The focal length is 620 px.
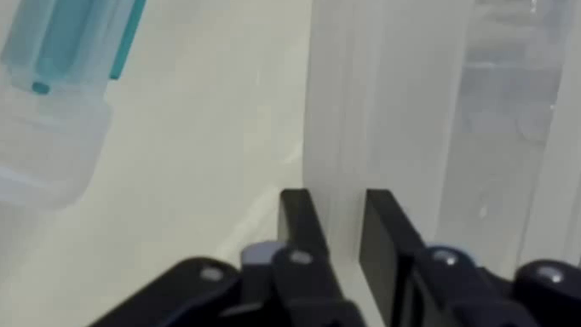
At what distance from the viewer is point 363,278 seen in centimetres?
17.5

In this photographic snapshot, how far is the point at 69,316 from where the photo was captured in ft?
1.02

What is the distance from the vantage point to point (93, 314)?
32.1 centimetres

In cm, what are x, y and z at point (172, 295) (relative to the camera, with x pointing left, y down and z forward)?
(2.1, 2.4, 11.1)

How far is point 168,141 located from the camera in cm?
34.0

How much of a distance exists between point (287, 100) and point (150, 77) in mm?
108

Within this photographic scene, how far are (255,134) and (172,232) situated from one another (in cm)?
8.2

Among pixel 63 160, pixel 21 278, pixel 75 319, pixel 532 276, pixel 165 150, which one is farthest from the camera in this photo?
pixel 165 150

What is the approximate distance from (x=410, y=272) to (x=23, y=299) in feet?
0.73

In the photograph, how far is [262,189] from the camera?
0.40m

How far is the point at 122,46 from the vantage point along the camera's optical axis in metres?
0.18

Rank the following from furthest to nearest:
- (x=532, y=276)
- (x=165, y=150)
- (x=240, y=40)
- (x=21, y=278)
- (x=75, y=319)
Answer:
(x=240, y=40) > (x=165, y=150) > (x=75, y=319) > (x=21, y=278) > (x=532, y=276)

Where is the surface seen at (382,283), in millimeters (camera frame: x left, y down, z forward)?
(-22, 29, 154)

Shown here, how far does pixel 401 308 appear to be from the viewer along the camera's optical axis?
0.14 m

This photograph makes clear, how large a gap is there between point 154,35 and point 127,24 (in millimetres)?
150

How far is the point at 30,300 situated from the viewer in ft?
0.96

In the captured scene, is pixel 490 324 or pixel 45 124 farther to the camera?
pixel 45 124

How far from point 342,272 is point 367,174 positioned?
2.7cm

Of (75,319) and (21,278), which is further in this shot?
(75,319)

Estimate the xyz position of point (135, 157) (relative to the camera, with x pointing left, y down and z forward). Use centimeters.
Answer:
(8.2, -0.3, 32.6)

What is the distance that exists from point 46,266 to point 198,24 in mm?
153

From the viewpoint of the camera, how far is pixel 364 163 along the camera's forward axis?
0.549 ft
